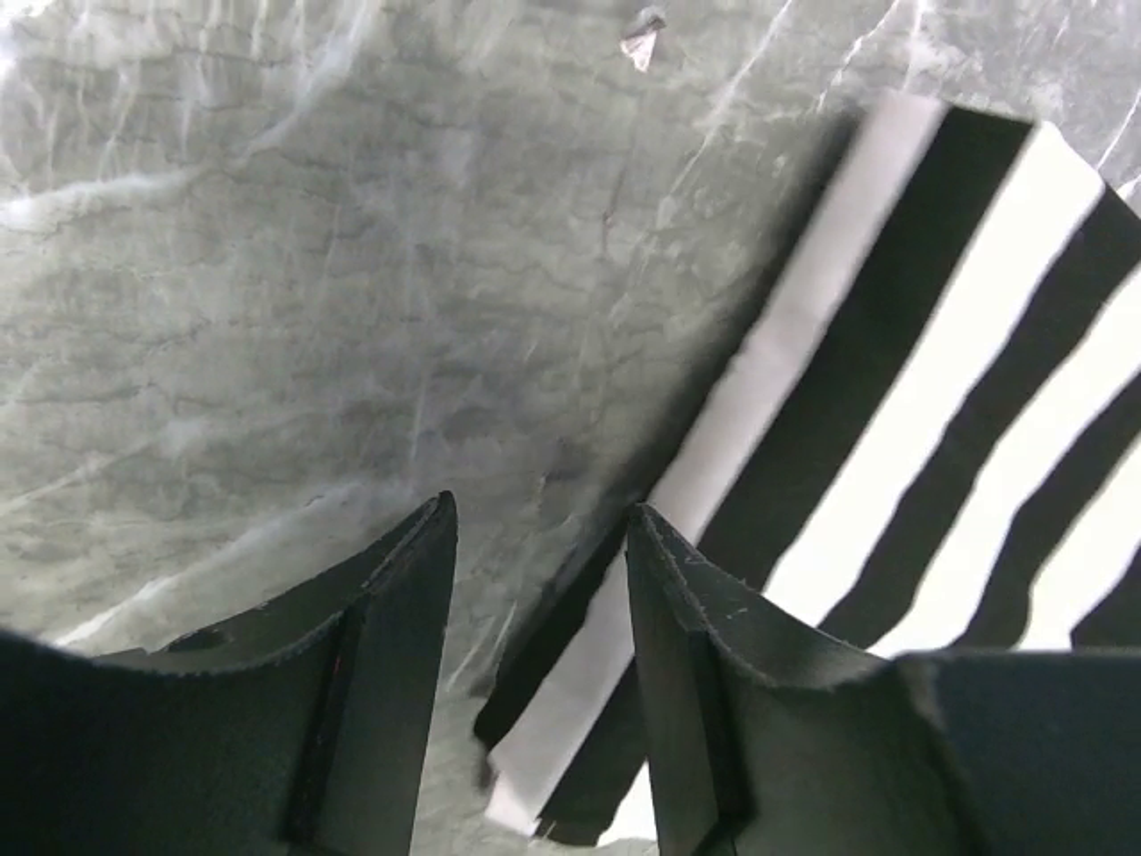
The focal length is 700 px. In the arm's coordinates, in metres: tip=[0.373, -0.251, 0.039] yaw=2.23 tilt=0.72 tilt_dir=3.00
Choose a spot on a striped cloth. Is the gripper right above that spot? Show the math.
Striped cloth: at (910, 462)
Going straight down, the gripper lands at: (488, 470)
Offset right in the picture: about 0.098 m
Offset up in the picture: about -0.003 m
Picture right, in the arm's axes = (cos(yaw), sin(yaw)) = (cos(2.23), sin(2.23)) = (-0.612, 0.790)
Picture up, in the arm's axes = (-sin(yaw), cos(yaw)) = (-0.790, -0.612)
Move = offset right * picture right + offset up * picture up = 0.098 * (-0.612, 0.790) + (-0.003) * (-0.790, -0.612) = (-0.058, 0.079) m
Target = tip + move = (0.373, -0.251) + (-0.058, 0.079) = (0.315, -0.172) m
Distance to move = sqrt((-0.058)^2 + 0.079^2) = 0.098 m
Lined up (within 0.02 m)? 0.098 >= 0.02, so no
